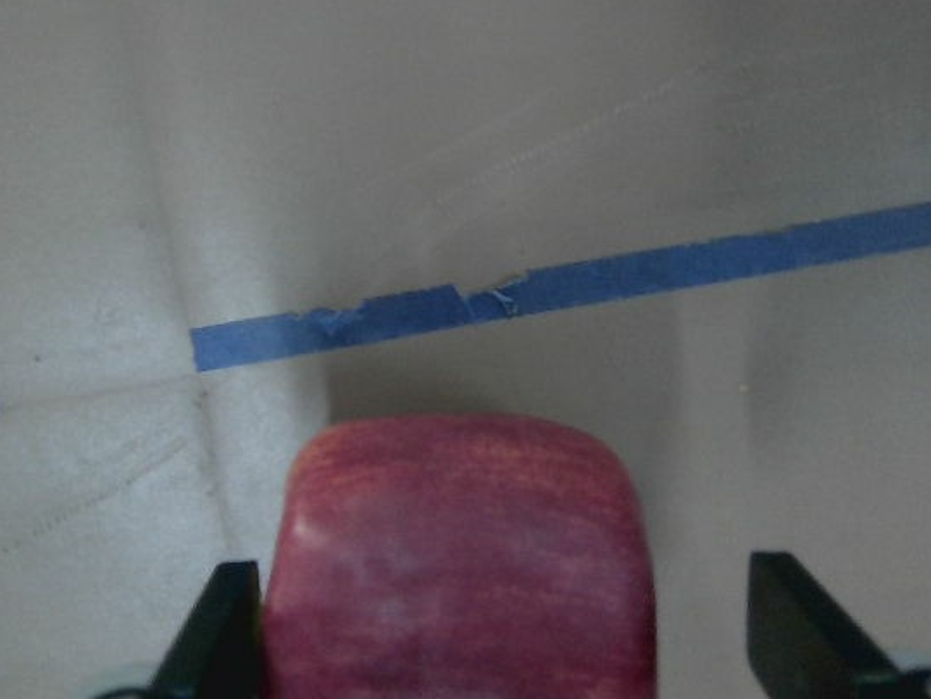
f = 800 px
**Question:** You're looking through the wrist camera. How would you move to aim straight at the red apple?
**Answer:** 8 mm to the left; 15 mm up

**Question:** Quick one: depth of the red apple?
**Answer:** about 134 mm

